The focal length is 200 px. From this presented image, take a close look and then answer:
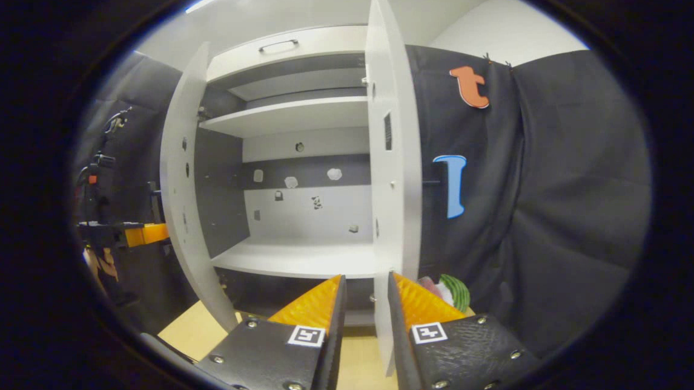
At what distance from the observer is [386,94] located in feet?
0.547

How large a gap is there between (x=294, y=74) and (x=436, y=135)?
626 mm

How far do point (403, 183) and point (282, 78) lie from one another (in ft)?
2.137

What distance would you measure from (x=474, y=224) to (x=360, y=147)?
27.46 inches

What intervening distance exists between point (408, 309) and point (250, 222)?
2.711 ft

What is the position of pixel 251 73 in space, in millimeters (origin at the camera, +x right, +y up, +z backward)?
(-309, 425, -437)

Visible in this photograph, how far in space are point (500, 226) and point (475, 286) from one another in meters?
0.510

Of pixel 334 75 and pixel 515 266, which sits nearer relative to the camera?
pixel 334 75

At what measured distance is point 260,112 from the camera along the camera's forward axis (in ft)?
1.440

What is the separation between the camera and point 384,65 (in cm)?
15.8

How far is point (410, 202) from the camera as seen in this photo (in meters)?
0.139

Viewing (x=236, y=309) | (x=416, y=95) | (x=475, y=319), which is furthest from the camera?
(x=416, y=95)

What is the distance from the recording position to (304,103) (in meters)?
0.429

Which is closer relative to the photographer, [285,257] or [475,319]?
[475,319]

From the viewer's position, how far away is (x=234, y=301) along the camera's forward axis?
1.686ft

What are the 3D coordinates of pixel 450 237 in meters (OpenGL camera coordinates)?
(0.507, -0.242, -0.839)

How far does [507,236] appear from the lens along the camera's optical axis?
0.813m

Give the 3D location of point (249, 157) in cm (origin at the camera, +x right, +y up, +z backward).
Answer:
(-41.0, 17.5, -72.6)

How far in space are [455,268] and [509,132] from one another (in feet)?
2.941

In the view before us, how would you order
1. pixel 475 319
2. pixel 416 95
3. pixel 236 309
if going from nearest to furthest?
pixel 475 319 < pixel 236 309 < pixel 416 95

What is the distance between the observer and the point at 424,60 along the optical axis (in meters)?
0.659

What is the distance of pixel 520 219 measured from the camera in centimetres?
72.0
